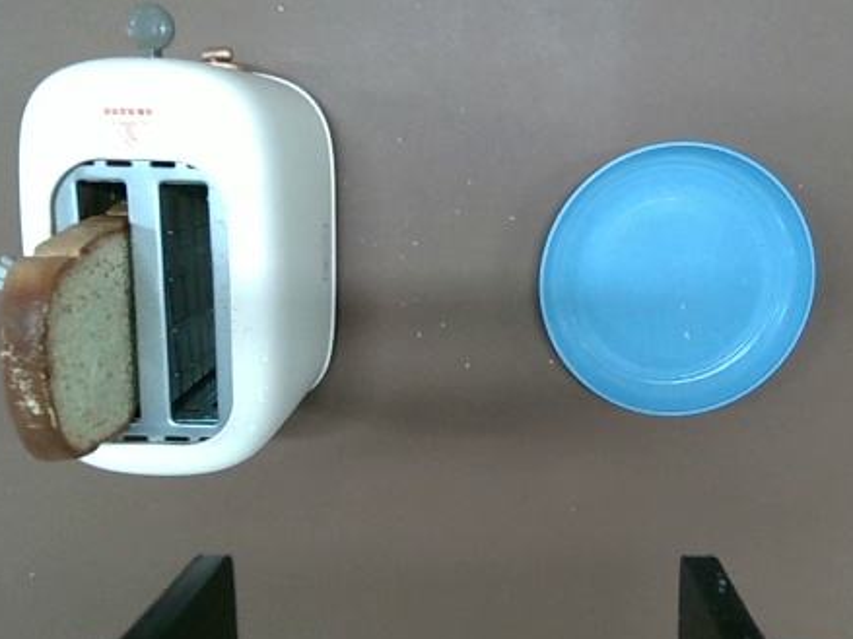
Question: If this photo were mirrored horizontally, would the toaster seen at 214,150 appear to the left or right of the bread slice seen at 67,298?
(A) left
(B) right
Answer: (A) left

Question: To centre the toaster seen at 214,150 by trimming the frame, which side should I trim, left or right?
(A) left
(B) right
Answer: (B) right

